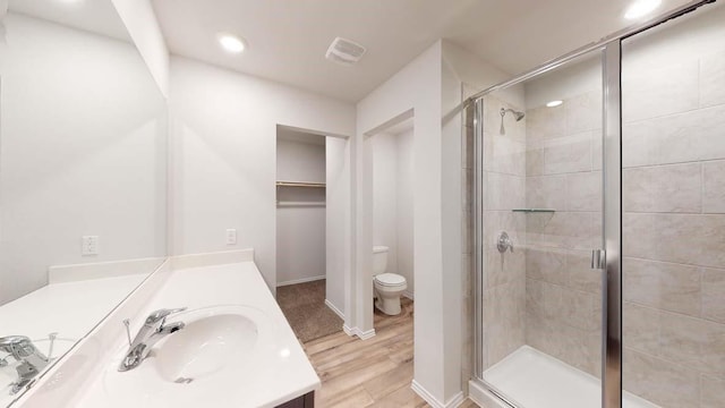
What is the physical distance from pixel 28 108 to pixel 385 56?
1.68m

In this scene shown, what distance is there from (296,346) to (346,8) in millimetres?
1610

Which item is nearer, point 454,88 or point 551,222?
point 454,88

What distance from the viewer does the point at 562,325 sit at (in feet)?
5.91

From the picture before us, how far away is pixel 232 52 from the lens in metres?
1.61

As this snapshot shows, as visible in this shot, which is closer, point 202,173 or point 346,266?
point 202,173

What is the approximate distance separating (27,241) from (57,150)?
277 millimetres

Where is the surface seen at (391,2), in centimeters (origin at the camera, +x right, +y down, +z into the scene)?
(15, -107, 123)

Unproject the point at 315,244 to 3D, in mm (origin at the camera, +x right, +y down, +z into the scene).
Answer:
(-826, 706, 4070)

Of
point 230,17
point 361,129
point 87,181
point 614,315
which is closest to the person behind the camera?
point 87,181

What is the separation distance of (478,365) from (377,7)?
2315 mm

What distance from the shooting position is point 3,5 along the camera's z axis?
470 mm

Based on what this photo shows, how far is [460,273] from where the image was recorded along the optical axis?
157cm

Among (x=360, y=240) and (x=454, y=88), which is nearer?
(x=454, y=88)

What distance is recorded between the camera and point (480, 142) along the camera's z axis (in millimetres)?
1638

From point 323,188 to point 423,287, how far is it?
2.88 meters

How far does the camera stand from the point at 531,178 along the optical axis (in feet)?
6.21

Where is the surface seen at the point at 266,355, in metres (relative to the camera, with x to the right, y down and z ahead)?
(-0.30, 0.47, 0.72)

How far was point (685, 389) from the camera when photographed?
1.30 m

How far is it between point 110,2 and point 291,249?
340 centimetres

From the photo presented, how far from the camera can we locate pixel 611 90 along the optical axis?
110 centimetres

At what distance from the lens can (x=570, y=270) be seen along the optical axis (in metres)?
1.75

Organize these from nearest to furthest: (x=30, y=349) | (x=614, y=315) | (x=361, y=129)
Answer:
(x=30, y=349)
(x=614, y=315)
(x=361, y=129)
